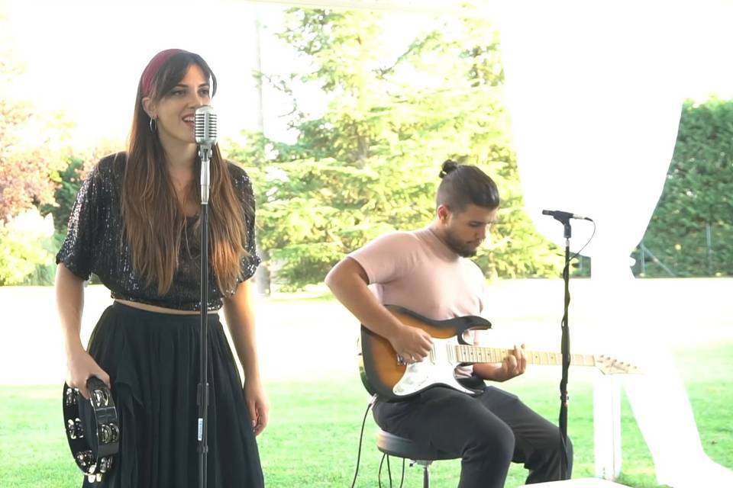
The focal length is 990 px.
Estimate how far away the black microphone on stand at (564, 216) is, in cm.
293.8
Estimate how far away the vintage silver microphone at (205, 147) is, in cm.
202.1
